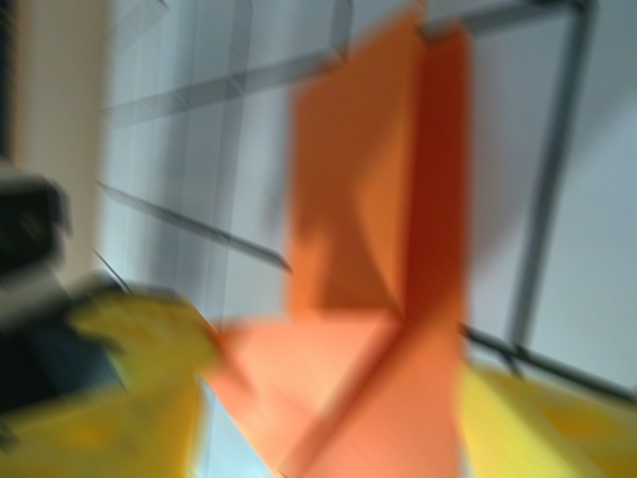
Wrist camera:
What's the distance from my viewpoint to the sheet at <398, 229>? around 12.9 centimetres
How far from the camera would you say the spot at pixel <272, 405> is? around 16.6 centimetres
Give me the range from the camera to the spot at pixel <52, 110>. around 58.6 centimetres
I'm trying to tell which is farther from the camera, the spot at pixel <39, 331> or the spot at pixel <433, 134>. the spot at pixel <39, 331>
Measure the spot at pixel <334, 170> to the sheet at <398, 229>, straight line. around 4.6 centimetres
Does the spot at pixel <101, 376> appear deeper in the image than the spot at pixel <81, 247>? no
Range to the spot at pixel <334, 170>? around 16.2 centimetres
